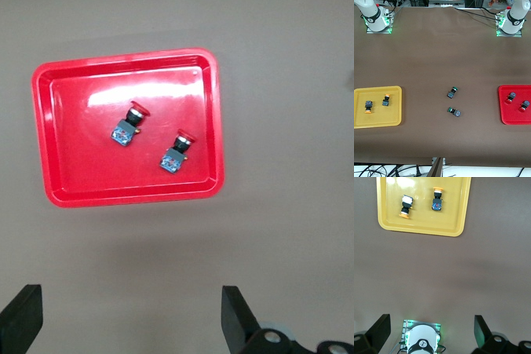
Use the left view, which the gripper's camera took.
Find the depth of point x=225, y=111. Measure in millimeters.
571
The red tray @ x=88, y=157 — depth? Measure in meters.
0.571
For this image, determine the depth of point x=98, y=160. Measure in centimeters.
57.2
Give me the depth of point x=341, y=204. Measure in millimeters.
603
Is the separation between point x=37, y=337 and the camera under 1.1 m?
Yes.
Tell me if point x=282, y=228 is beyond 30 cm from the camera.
Yes.
